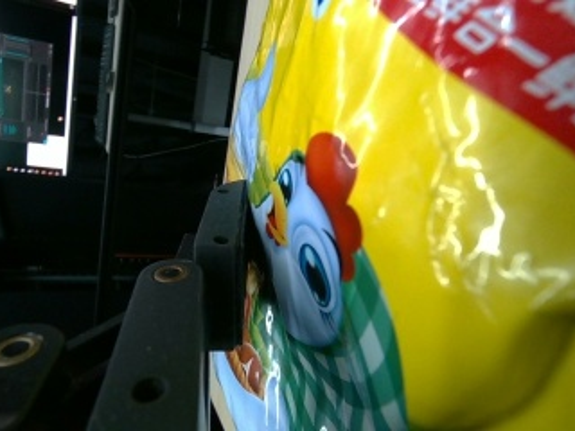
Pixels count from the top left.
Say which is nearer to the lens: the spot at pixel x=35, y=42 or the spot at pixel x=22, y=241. spot at pixel x=35, y=42
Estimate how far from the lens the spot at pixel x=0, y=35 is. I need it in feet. 4.4
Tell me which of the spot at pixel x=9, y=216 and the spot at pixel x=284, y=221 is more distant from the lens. spot at pixel x=9, y=216
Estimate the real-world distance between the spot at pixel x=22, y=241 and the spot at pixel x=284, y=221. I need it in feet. 6.8
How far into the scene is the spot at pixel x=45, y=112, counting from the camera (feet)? 4.7
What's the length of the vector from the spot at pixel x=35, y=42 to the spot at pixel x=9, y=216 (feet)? 2.4
